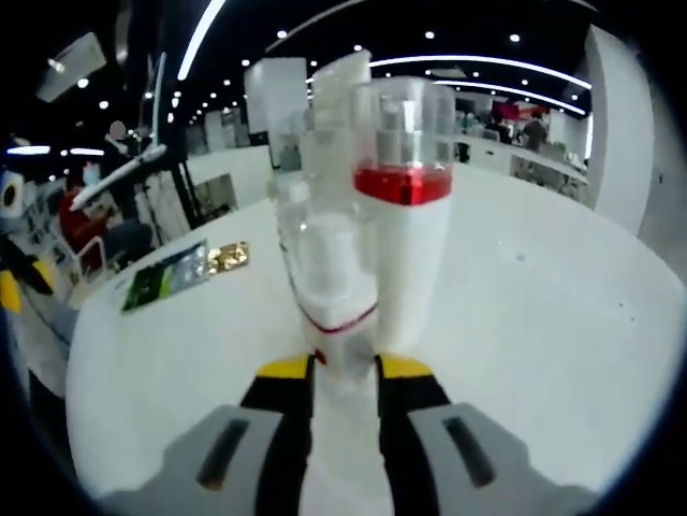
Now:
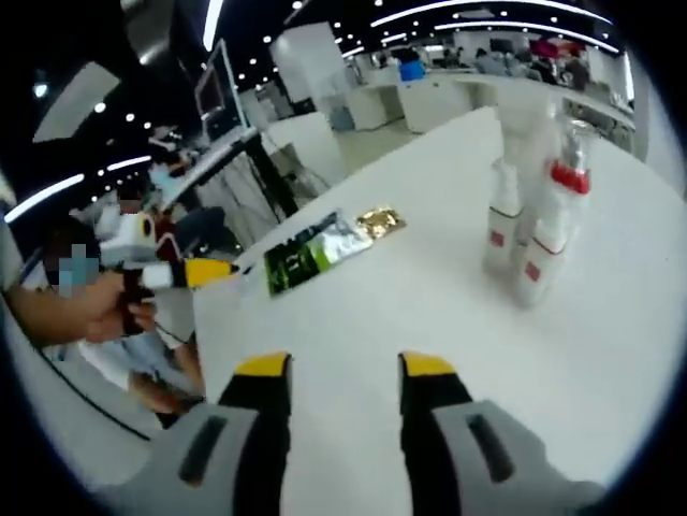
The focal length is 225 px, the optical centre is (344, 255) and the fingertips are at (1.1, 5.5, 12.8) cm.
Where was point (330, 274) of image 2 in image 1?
[168, 300]
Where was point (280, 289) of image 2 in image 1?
[128, 308]
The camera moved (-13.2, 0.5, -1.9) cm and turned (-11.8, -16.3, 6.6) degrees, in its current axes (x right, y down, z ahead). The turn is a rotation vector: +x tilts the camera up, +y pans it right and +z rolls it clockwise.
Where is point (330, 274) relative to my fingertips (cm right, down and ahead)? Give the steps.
Same point in image 1: (168, 300)
Lens distortion: too large to triangulate
Estimated depth ≈ 29.4 cm
Right of the camera = (x - centre x) · depth / focal length = (330 - 344) · 29.4 / 225 = -1.8 cm
Down from the camera = (y - centre y) · depth / focal length = (274 - 255) · 29.4 / 225 = 2.5 cm
Offset = (right, down, depth) - fingertips = (-1.8, 2.5, 29.4) - (1.1, 5.5, 12.8) = (-2.9, -3.0, 16.6) cm
Between the fingers? no
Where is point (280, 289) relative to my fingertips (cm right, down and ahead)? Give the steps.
Same point in image 1: (128, 308)
Lens distortion: too large to triangulate
Estimated depth ≈ 30.3 cm
Right of the camera ≈ -8.9 cm
Down from the camera ≈ 4.8 cm
Offset = (right, down, depth) - fingertips = (-8.9, 4.8, 30.3) - (1.1, 5.5, 12.8) = (-10.0, -0.7, 17.5) cm
Between the fingers? no
